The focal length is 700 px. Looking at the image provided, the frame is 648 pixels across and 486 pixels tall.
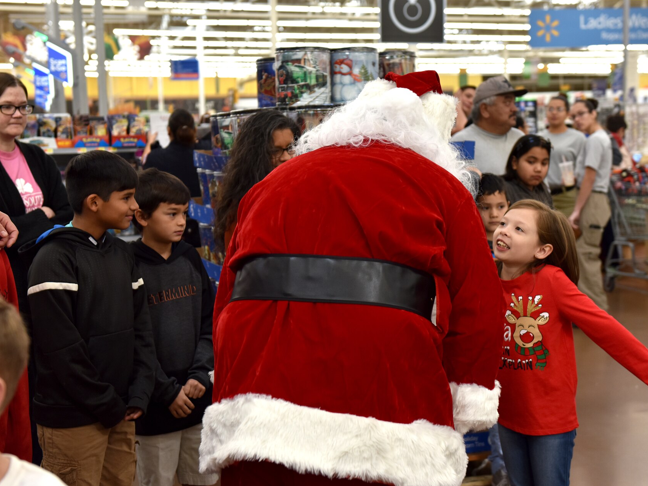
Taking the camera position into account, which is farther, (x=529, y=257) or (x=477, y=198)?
(x=477, y=198)

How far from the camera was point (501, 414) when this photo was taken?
2.22m

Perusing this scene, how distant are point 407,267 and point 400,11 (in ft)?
15.6

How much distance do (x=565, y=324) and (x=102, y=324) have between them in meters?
1.40

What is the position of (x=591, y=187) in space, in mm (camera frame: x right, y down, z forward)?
(2107, -439, 5602)

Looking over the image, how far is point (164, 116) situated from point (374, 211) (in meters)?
6.04

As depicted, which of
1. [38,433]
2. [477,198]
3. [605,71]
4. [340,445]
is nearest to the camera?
[340,445]

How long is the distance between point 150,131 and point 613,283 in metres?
4.78

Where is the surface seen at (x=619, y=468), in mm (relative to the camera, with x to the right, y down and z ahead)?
(1348, 1026, 3248)

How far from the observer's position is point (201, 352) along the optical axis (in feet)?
7.90

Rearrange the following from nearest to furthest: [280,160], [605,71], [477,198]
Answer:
[280,160], [477,198], [605,71]

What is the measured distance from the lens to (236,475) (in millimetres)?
1585

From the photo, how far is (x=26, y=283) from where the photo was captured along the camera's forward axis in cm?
243

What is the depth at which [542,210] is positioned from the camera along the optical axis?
2.27 meters

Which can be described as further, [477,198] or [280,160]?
[477,198]

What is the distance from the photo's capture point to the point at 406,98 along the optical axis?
174 cm

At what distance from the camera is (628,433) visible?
3.64 m

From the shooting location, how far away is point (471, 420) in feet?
5.24

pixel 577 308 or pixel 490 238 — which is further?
pixel 490 238

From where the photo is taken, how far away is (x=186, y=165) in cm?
507

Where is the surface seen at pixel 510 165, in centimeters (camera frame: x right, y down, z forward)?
(91, -38, 344)

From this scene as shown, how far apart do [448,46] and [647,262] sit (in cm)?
1355

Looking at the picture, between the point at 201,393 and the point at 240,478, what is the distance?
2.61 ft
